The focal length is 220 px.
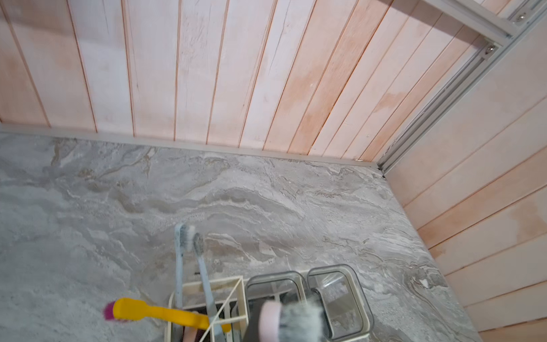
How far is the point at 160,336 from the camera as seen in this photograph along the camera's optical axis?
0.889 feet

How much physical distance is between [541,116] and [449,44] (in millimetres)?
213

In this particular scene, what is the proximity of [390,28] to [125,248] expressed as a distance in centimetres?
56.5

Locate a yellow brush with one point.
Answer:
[160,312]

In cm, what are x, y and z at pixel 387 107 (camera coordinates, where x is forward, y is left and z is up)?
(56.3, -28.2, 14.8)

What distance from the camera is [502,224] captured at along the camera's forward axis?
466mm

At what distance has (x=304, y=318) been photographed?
0.199 ft

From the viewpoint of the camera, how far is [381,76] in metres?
0.496

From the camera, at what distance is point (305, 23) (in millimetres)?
389

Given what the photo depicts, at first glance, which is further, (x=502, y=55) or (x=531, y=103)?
(x=502, y=55)

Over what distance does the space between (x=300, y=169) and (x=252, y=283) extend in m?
0.337

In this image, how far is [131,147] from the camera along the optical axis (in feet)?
1.385

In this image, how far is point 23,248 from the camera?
0.917ft

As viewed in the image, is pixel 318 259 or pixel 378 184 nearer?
pixel 318 259

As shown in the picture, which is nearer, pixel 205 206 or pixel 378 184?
pixel 205 206

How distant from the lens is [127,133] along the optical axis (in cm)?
46.1

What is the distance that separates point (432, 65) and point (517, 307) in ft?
1.626

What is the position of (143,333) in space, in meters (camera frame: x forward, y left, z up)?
(0.267, 0.157, -0.185)
